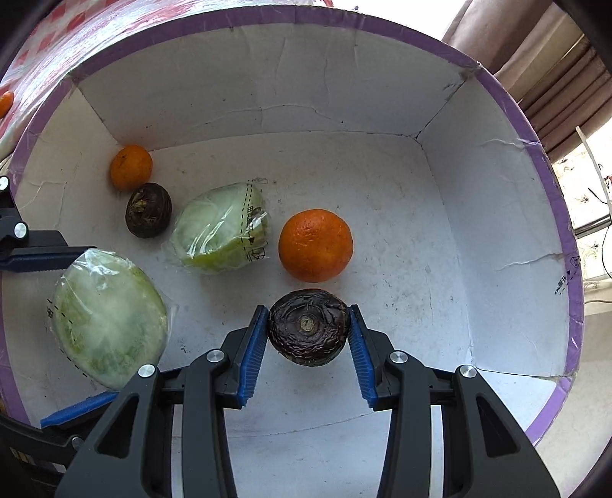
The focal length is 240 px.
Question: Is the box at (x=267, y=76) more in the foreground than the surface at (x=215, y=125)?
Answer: yes

